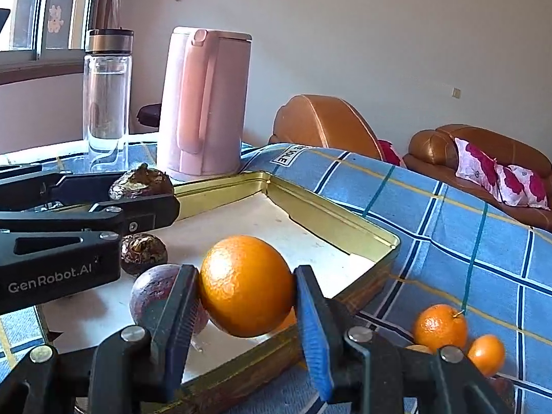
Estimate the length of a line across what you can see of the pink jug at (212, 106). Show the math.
True size: about 12.4 cm
Edges: (162, 101), (244, 110)
Size in pixels = sqrt((244 - 162)^2 + (110 - 101)^2) = 82 px
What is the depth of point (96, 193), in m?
0.18
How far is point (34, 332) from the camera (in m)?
0.17
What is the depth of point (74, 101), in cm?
161.5
